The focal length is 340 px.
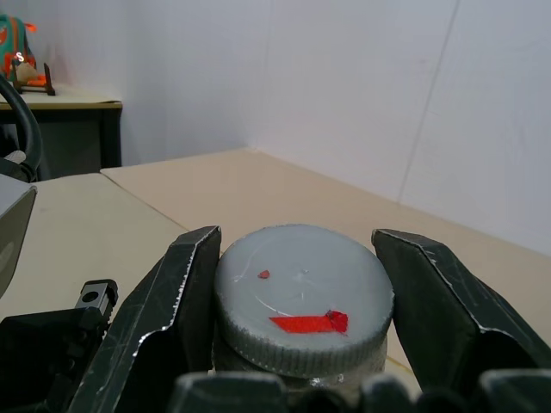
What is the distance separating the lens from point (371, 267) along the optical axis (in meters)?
0.087

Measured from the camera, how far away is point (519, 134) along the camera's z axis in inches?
22.25

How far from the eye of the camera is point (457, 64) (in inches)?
23.78

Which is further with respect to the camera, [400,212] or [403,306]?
[400,212]

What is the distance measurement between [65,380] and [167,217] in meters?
0.376

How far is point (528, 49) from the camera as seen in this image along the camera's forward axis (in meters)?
0.541

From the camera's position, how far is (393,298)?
8.1 cm

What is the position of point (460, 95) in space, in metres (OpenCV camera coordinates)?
(0.339, -0.195, 0.610)

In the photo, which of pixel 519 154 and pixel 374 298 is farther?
pixel 519 154

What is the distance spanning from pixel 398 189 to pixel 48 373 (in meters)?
0.677

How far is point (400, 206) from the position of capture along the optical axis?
0.687 meters

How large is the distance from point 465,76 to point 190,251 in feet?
2.227

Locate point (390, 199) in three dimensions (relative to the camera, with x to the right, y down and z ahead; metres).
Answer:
(0.248, -0.010, 0.715)

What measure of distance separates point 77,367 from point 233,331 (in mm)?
106

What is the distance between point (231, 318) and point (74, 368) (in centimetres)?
10.6

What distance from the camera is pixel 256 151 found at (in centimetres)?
92.8

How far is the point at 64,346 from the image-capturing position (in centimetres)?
13.6

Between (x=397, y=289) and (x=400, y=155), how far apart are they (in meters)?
0.659

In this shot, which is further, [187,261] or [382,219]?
[382,219]

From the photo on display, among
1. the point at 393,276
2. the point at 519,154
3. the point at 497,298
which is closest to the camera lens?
the point at 497,298

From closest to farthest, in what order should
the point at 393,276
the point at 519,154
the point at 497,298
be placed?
the point at 497,298
the point at 393,276
the point at 519,154

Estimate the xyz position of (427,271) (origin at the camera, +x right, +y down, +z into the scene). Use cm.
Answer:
(3.3, 1.4, 7.1)

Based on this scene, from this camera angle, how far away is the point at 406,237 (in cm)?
8.5
